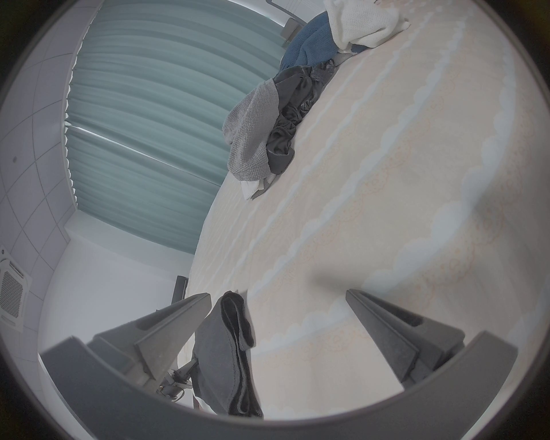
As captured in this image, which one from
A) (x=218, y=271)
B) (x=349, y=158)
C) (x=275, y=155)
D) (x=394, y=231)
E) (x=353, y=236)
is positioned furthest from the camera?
(x=218, y=271)

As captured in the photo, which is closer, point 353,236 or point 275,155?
point 353,236

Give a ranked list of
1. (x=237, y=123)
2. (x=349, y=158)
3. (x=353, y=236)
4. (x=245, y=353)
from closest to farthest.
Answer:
(x=353, y=236) → (x=349, y=158) → (x=245, y=353) → (x=237, y=123)

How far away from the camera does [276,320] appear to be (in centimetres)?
13.8

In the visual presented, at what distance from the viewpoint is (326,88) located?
222 millimetres

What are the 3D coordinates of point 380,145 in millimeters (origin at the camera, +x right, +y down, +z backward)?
(90, -64, -102)

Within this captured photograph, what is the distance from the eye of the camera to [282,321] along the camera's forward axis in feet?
0.429

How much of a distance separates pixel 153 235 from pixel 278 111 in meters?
2.781

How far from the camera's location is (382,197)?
0.301 feet

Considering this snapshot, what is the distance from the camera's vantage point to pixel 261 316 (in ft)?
0.530

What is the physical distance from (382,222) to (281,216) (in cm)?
13.4

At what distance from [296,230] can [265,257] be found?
6.7 cm

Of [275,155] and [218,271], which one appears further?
[218,271]

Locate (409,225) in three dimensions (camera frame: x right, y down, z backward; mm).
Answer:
(81, 3, -70)

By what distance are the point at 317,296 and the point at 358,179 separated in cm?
10.4

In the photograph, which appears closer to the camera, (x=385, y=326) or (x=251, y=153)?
(x=385, y=326)

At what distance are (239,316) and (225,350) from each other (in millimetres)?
66

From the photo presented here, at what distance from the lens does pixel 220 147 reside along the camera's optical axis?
1375mm

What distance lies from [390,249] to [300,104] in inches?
11.95

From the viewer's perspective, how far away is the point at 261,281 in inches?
7.46

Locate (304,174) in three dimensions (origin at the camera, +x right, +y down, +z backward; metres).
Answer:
(0.040, -0.061, -0.190)

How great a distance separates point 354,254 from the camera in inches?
3.83

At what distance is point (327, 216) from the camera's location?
0.435 feet
